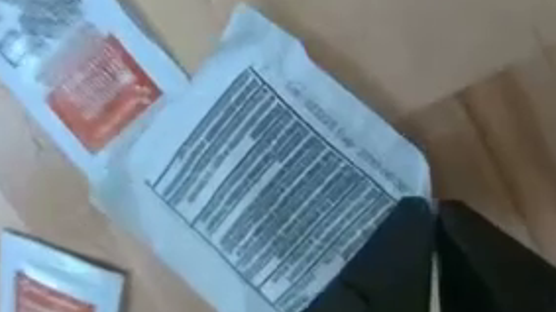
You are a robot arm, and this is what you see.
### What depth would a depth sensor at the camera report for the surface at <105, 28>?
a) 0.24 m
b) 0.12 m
b

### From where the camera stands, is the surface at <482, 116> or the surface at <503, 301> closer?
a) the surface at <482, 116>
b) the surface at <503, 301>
b

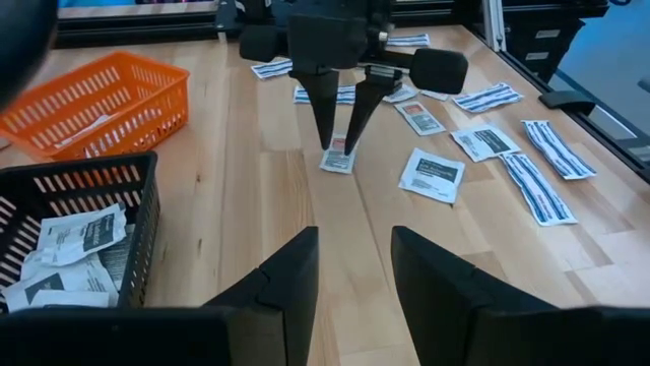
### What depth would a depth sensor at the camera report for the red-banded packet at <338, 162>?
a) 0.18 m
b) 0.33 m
b

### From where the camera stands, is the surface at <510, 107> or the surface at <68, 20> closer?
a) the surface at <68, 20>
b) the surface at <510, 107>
b

